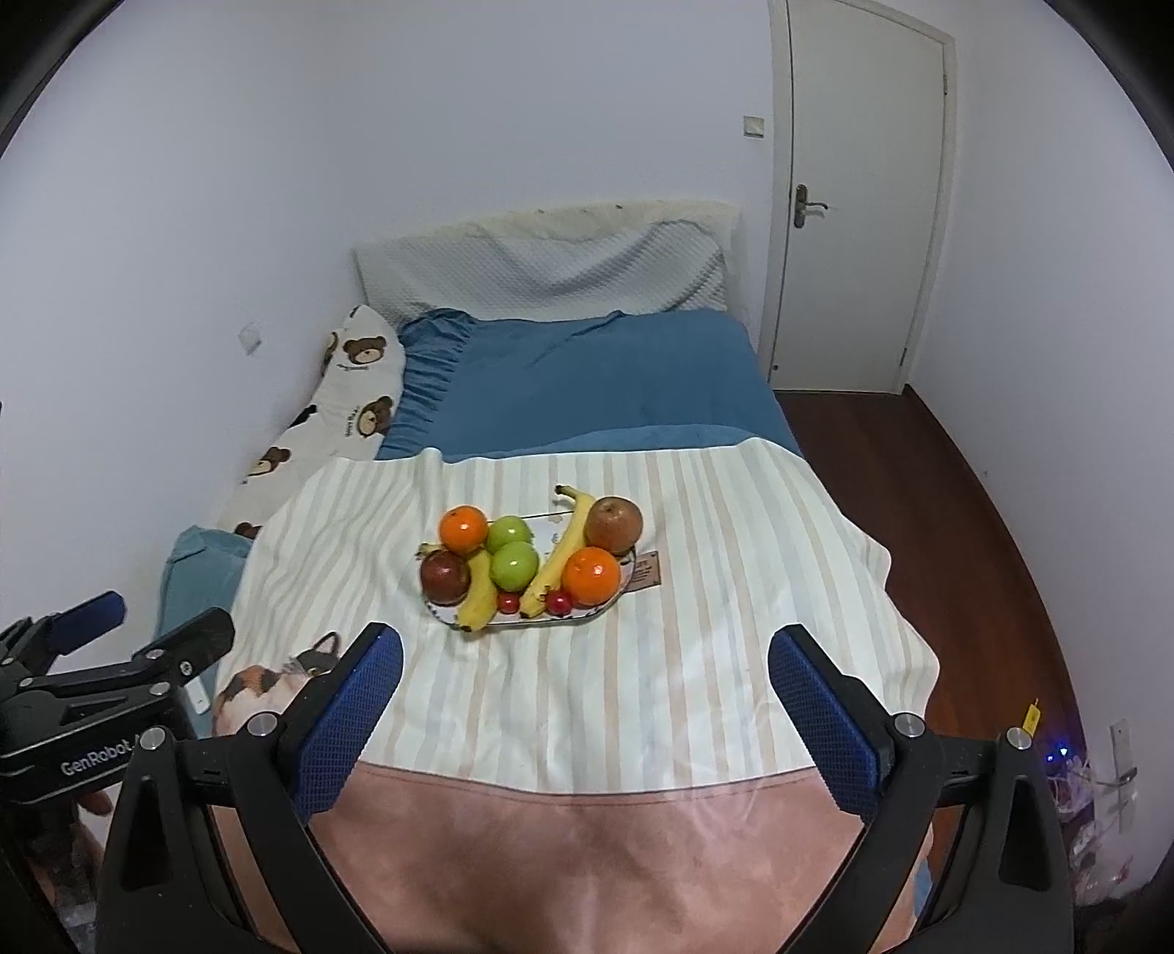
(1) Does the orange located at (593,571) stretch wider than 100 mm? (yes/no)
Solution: no
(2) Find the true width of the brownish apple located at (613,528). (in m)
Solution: approx. 0.061 m
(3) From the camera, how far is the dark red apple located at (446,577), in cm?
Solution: approx. 50.9 cm
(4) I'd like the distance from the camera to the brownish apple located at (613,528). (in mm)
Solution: approx. 482 mm
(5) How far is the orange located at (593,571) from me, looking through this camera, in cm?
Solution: approx. 47.4 cm
